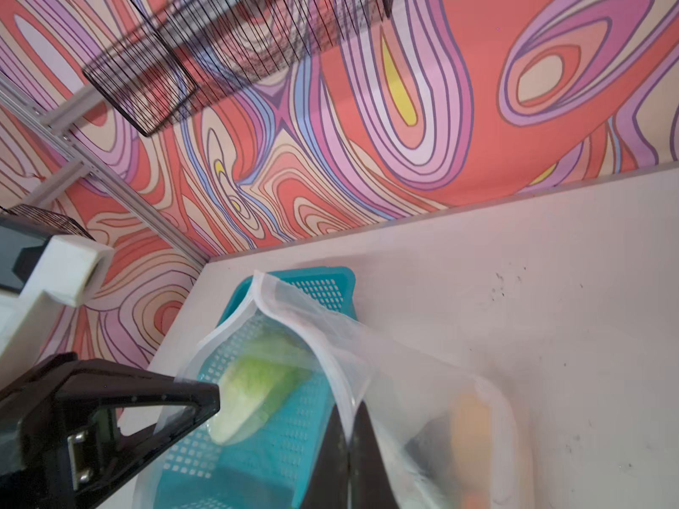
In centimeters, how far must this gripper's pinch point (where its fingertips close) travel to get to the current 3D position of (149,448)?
15.1

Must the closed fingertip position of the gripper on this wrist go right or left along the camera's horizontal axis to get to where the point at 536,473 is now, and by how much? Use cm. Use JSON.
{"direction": "right", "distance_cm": 20.9}

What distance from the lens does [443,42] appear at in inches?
16.23

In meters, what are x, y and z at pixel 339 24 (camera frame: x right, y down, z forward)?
(0.001, -0.325, 0.428)

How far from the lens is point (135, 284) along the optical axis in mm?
785

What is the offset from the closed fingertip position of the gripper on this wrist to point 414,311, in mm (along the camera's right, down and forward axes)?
(126, 41, 386)

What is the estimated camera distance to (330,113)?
52.9 centimetres

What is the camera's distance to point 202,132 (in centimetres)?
62.5

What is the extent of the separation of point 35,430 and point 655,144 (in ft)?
2.454

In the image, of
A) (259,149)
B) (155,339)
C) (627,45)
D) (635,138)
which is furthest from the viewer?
(155,339)

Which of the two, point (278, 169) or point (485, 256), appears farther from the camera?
point (278, 169)

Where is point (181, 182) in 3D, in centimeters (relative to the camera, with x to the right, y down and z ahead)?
(-40.2, -17.3, 74.4)

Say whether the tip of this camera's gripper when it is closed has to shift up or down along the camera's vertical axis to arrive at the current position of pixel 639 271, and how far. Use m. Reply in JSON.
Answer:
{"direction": "up", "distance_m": 0.030}

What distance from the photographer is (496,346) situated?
38.7 cm

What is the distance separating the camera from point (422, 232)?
0.583 meters

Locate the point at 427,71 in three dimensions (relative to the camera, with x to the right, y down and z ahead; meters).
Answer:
(0.139, -0.271, 0.444)

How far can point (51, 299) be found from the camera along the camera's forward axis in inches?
5.99

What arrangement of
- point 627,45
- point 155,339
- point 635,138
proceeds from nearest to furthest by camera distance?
1. point 627,45
2. point 635,138
3. point 155,339

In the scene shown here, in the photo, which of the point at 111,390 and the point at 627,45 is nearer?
the point at 111,390

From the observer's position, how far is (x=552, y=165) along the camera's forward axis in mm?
495

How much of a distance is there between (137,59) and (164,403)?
0.551 metres

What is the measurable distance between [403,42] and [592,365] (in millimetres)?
481

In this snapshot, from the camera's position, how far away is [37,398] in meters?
0.143

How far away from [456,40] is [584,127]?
24.7 centimetres

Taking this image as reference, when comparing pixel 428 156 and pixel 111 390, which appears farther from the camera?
pixel 428 156

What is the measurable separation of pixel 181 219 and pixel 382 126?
2.101 feet

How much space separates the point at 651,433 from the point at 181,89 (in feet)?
2.640
